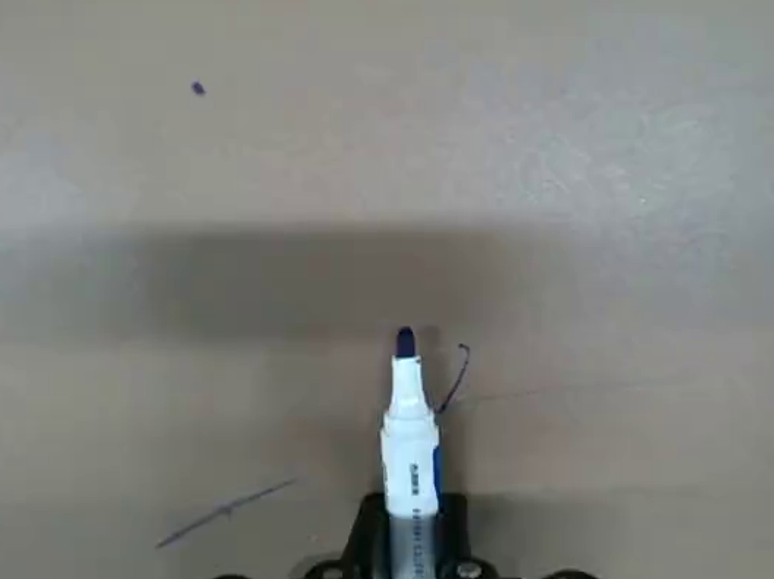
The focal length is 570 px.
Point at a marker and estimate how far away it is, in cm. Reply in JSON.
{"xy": [410, 430], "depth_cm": 13.8}
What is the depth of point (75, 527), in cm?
15.9
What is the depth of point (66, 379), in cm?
15.3
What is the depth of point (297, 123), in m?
0.141
